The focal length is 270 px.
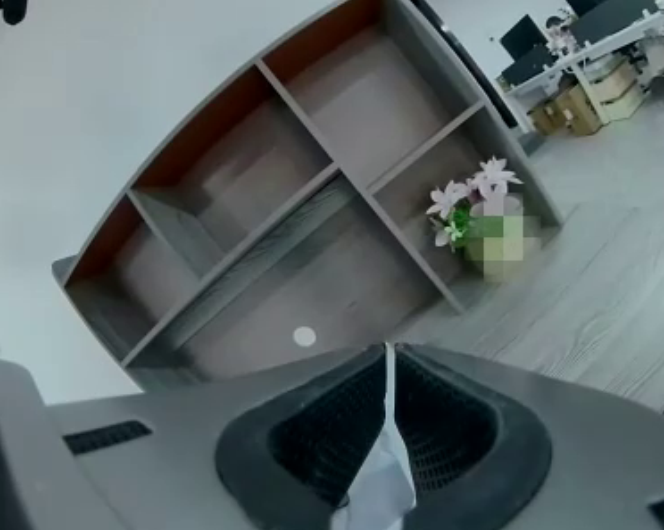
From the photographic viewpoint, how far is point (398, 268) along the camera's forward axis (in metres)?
0.56

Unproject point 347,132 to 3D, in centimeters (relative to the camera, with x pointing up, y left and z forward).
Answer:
(26.1, -2.3, 49.7)

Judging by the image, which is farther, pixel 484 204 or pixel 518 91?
pixel 518 91

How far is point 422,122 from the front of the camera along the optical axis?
47.5 centimetres

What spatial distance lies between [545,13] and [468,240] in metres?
4.74

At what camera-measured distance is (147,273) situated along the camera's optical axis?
2.028ft

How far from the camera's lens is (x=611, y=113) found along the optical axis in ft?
4.66

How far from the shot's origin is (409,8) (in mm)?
305

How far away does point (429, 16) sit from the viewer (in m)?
2.42

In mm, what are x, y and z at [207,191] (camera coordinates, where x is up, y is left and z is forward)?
(145, 266, 553)

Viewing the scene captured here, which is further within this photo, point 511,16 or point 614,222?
point 511,16

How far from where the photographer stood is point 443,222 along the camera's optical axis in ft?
1.47

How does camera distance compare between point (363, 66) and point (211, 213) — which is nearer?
point (363, 66)

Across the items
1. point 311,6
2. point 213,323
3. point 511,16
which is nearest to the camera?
point 311,6

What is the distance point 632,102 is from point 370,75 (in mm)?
2953

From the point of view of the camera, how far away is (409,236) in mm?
539

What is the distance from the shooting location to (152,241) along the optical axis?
593mm

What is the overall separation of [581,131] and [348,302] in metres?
3.08

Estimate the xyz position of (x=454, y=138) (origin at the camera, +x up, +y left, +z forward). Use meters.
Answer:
(0.258, -0.245, 0.471)

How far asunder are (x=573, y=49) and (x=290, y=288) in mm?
3140

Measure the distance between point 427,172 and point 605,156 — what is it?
7.242 feet

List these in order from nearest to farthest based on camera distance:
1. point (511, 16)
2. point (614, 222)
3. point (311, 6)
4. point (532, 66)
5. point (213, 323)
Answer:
point (614, 222) → point (311, 6) → point (213, 323) → point (532, 66) → point (511, 16)

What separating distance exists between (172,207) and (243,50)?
35.4 cm
